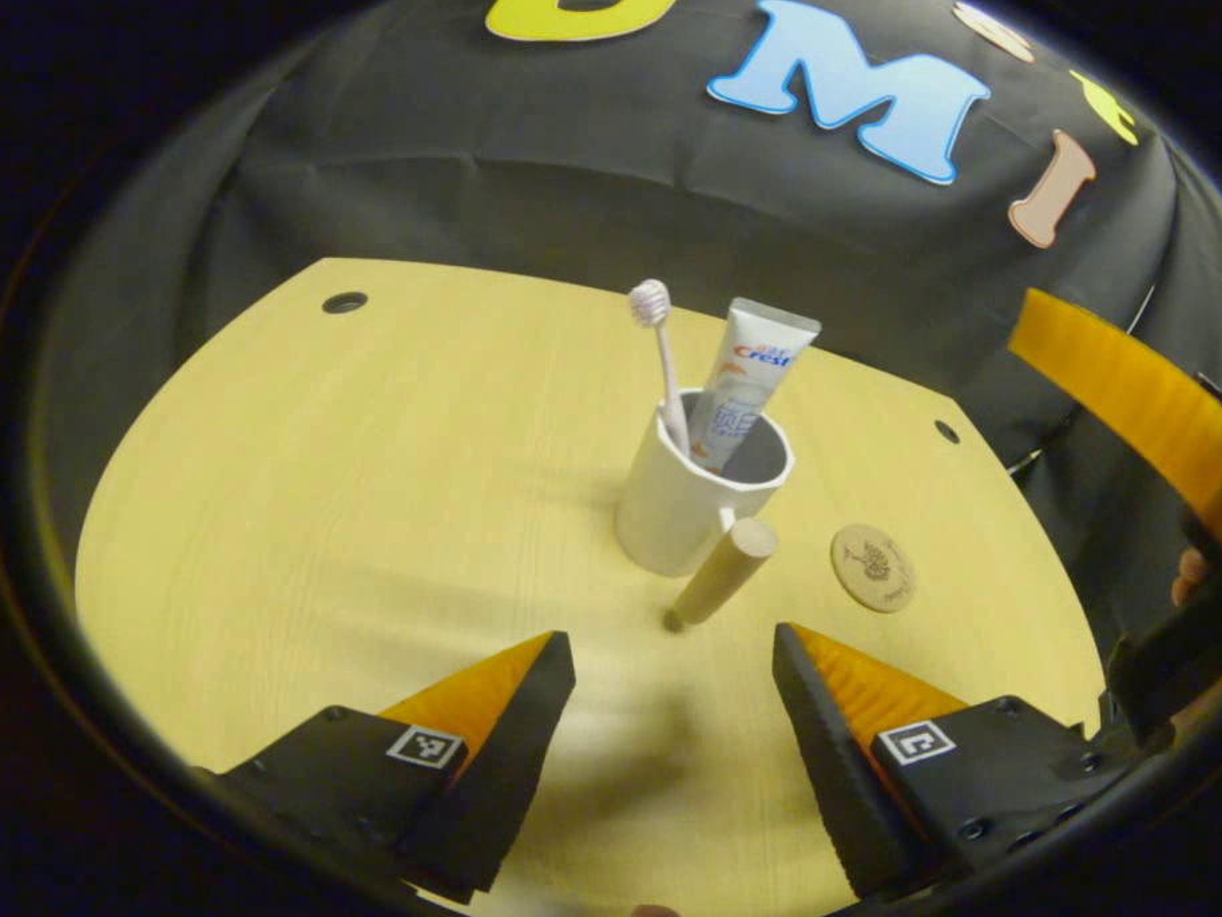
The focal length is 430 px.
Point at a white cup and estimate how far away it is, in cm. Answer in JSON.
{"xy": [682, 504], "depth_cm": 22.6}
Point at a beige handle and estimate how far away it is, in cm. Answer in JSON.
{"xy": [748, 542], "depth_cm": 18.7}
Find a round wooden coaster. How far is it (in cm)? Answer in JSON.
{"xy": [872, 564], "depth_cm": 34.5}
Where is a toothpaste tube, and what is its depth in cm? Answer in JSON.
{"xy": [765, 337], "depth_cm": 19.5}
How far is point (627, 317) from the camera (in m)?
0.528
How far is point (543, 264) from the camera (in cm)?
56.0
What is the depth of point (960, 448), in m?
0.614
